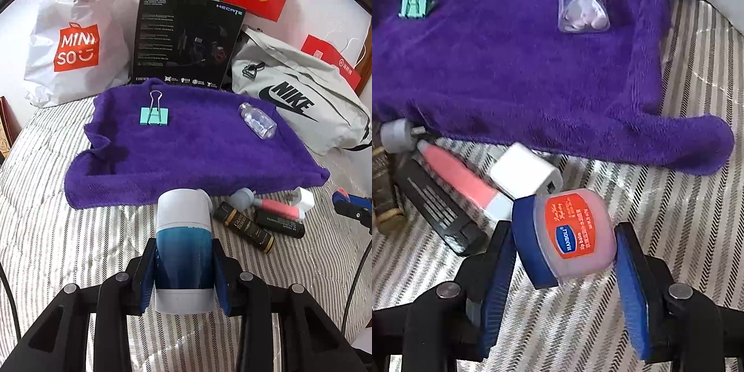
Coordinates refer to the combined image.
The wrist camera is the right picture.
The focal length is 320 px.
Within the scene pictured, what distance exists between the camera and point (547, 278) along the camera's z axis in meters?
0.112

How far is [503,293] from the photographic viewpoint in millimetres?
93

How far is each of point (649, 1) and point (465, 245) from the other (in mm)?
201

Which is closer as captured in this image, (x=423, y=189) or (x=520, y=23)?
(x=423, y=189)

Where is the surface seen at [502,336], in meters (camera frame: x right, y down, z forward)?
(-0.029, 0.079, 0.151)

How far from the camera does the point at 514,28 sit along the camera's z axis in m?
0.239

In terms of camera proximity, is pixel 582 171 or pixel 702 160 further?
pixel 582 171

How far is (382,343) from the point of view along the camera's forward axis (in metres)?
0.068

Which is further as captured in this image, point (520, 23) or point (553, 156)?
point (520, 23)

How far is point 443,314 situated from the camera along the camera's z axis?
7.1 cm

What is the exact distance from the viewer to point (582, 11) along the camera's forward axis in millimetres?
205

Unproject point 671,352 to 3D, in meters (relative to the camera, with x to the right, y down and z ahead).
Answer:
(0.028, 0.043, 0.069)

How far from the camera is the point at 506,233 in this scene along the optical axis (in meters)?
0.112

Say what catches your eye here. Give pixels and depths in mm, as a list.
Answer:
- blue lid (533, 243): 110 mm

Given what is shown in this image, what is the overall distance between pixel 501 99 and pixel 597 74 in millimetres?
67

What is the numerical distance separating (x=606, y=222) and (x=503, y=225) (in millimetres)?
38

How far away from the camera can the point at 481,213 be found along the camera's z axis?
0.183 meters

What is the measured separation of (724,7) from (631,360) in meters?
0.251
